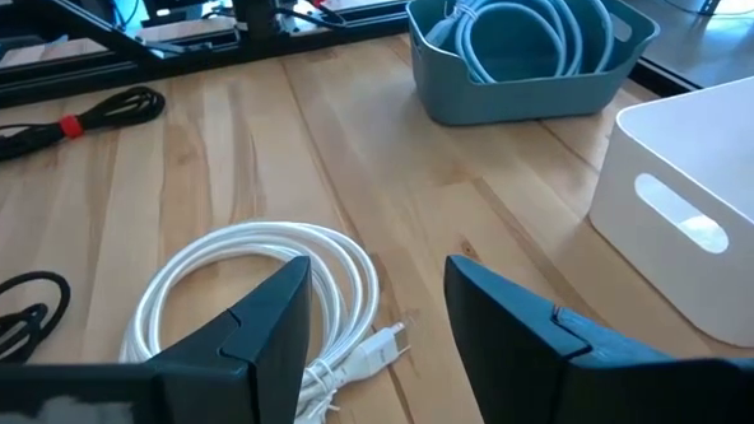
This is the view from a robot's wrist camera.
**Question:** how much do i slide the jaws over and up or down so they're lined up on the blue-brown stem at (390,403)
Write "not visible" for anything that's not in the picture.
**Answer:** not visible

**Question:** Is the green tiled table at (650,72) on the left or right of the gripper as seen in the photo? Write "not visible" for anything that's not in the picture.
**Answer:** not visible

